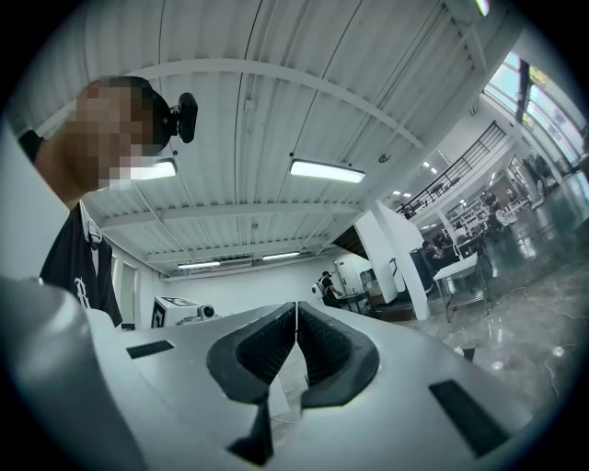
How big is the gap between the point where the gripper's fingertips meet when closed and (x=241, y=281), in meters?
4.848

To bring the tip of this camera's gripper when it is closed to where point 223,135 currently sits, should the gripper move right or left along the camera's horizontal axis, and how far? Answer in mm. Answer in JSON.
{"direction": "left", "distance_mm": 747}

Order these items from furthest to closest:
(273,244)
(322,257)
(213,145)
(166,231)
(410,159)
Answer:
(322,257), (273,244), (166,231), (410,159), (213,145)

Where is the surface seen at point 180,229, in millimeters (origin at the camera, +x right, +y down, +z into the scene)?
(-2248, -93, 2294)

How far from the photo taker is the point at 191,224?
7.501ft

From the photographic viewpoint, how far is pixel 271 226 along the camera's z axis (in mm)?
3183

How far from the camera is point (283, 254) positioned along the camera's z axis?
4.205 m

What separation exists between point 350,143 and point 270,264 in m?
4.111

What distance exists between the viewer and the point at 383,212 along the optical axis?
262.5 centimetres

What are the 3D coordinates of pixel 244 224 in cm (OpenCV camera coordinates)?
(-105.5, -19.4, 279.8)

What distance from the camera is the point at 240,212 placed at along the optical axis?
7.222 feet

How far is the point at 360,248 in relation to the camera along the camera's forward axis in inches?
190.66

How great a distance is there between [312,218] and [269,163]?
1.897 metres

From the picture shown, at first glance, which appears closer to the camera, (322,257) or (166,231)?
(166,231)

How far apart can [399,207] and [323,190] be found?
244.17 inches

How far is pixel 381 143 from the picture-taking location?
171.4cm

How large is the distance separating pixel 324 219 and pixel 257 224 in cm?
155.1

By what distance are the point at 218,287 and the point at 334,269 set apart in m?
4.173

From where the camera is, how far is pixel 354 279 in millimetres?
4781

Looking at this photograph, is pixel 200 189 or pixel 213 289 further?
pixel 213 289

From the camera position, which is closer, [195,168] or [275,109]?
[275,109]

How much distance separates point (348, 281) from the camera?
4.743 metres

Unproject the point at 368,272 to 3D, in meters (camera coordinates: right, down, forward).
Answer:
(2.371, 1.244, 4.097)

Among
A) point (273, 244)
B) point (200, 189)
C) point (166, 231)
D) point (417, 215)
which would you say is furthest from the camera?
point (417, 215)

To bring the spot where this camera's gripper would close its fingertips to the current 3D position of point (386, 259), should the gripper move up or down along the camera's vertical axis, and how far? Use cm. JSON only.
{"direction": "down", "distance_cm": 61.0}

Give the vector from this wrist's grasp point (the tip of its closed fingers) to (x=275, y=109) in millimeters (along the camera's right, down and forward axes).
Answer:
(-184, -1293, 988)

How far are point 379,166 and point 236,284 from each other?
16.392 ft
